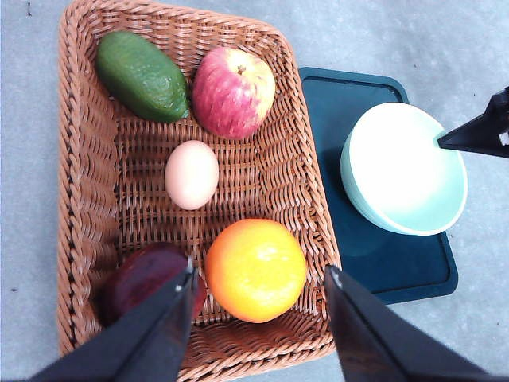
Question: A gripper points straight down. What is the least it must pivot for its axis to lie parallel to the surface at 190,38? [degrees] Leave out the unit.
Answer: 22

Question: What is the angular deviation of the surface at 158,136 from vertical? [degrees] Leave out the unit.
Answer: 87

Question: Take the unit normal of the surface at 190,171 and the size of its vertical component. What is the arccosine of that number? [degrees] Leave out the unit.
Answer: 12

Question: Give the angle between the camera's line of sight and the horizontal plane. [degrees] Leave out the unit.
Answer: 63

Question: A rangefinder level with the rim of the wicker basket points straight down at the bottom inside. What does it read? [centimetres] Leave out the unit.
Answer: 5.6

